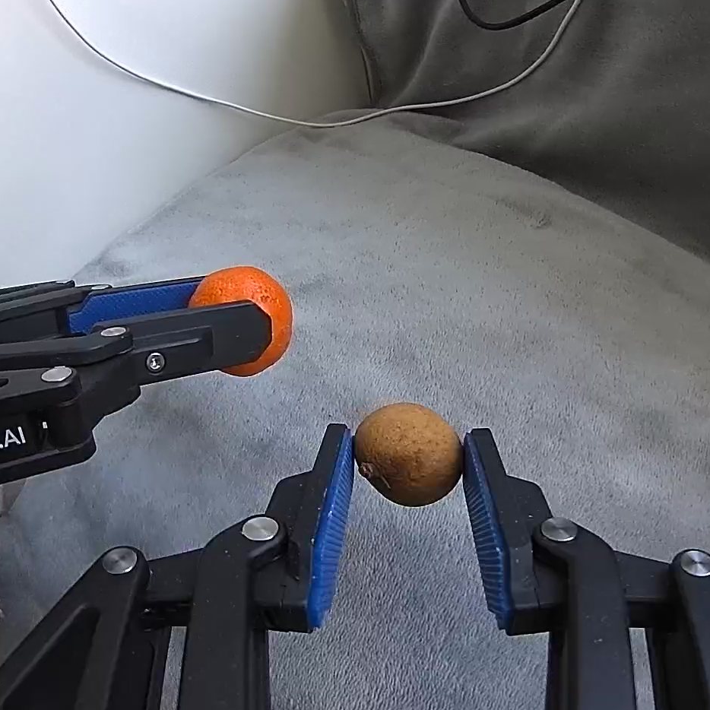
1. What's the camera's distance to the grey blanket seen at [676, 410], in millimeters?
163 millimeters, roughly.
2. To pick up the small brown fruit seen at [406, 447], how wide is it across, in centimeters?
roughly 2.9 centimeters
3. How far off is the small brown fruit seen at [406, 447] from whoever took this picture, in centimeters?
Close to 11.2 centimeters.
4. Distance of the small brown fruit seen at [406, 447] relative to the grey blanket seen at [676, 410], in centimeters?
My estimate is 12.0 centimeters.
